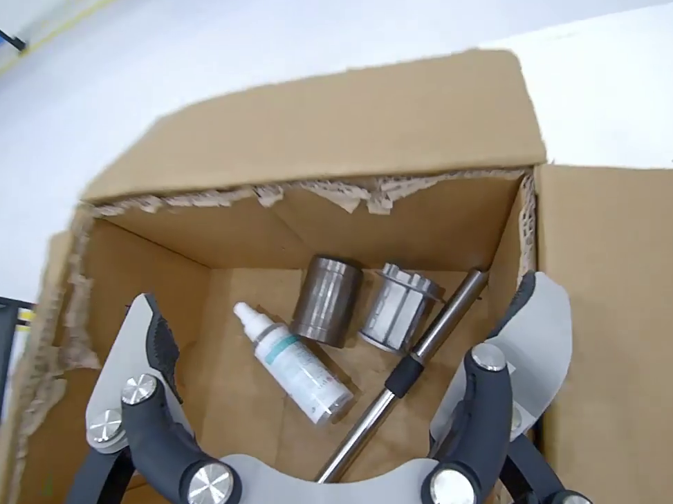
(1) What 3D move in camera directions (left/right, up/down, forward/back) takes the bottle at x=297, y=365 to the position of the open box at x=308, y=116? Use inches. Count right and down and forward as positive.
Solution: [0.7, -6.8, -2.8]
(2) Does the bottle have a width above 2 inches?
Solution: Nope.
